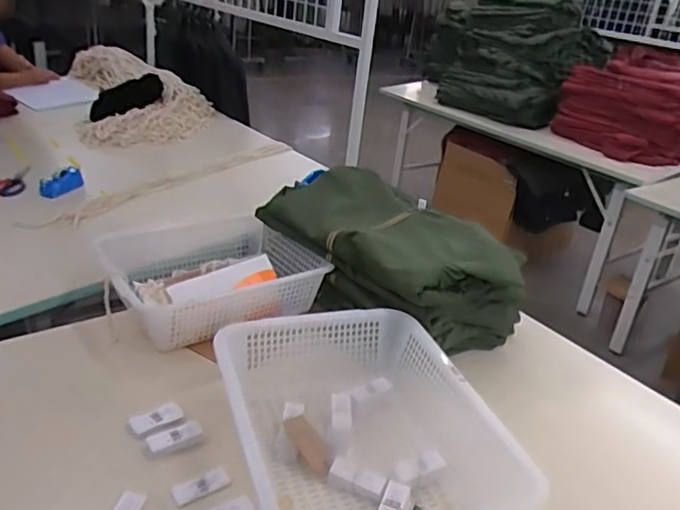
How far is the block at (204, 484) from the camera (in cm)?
87.6
